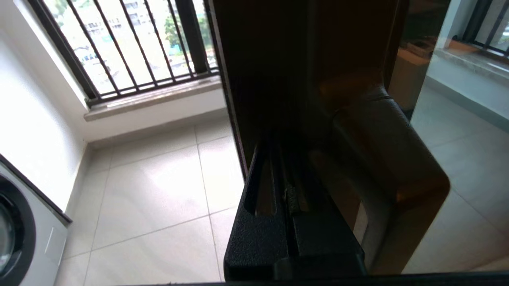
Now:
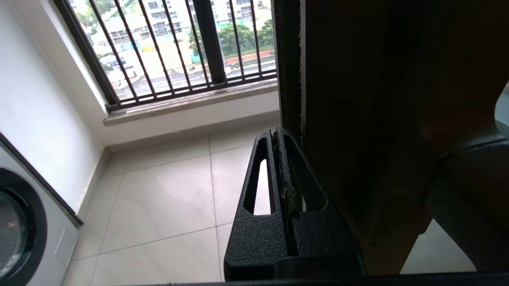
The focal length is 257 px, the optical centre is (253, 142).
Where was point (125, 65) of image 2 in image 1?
[104, 58]
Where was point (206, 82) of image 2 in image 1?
[189, 72]
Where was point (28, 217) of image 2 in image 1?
[14, 217]
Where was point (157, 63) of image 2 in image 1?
[138, 55]
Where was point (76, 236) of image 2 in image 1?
[66, 234]
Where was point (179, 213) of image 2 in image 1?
[170, 204]
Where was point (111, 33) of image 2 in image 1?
[87, 25]
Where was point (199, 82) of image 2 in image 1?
[182, 72]
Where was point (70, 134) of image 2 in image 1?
[51, 131]
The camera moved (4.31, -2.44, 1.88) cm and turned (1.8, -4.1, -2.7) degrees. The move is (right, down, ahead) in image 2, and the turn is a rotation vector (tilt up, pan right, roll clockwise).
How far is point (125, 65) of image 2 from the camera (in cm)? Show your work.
Match in image 1: (104, 58)
Lens distortion: small
Without the rotation = (104, 58) rotated by (-1.8, 4.1, 2.7) degrees = (133, 64)
Disparity in x = 133 - 125 = 8 px, too small to triangulate
Estimated depth ≈ 189.5 cm
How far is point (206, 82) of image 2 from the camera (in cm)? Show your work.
Match in image 1: (189, 72)
Lens distortion: small
Without the rotation = (189, 72) rotated by (-1.8, 4.1, 2.7) degrees = (212, 79)
Disparity in x = 212 - 206 = 6 px, too small to triangulate
Estimated depth ≈ 217.7 cm
